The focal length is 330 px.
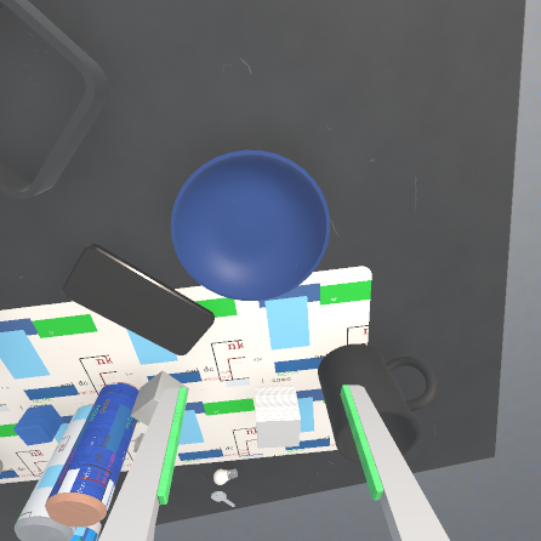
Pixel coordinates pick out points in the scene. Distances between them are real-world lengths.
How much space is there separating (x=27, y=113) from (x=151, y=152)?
9.3 centimetres

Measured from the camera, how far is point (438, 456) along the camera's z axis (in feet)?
1.617

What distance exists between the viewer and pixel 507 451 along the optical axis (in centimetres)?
177.3

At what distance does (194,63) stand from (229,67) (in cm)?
2.6

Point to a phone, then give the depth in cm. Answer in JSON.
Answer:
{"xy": [136, 301], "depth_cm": 32.4}

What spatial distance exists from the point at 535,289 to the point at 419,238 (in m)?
1.289

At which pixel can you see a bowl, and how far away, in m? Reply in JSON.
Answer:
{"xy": [250, 225], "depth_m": 0.299}

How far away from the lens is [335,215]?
306 millimetres

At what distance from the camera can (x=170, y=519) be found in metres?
0.538

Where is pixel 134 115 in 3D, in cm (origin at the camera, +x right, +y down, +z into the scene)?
(-10.7, -12.0, 25.6)

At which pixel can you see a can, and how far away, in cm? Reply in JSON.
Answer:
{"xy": [95, 460], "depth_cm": 29.6}

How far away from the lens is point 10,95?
24.0 cm

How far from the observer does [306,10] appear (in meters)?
0.235

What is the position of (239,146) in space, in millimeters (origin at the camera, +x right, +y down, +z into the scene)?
(-26, -102, 272)

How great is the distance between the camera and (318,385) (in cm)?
40.7

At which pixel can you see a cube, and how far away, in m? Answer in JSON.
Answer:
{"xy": [152, 396], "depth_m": 0.349}

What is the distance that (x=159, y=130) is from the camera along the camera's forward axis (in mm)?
262

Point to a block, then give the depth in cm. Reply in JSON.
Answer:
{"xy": [277, 416], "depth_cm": 36.3}

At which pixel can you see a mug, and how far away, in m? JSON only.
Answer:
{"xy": [381, 391], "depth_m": 0.318}

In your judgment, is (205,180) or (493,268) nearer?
(205,180)

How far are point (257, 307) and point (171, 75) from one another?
8.58 inches
